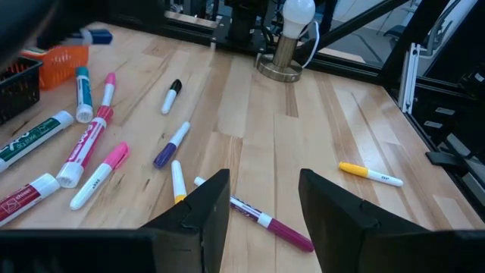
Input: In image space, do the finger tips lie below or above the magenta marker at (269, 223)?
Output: above
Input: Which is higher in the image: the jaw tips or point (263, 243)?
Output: the jaw tips
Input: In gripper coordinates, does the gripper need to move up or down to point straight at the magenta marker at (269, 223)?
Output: down
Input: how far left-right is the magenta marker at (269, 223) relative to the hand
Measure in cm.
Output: right 1.4 centimetres
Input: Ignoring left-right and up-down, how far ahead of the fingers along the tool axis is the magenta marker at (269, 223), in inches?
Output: approximately 3.9 inches
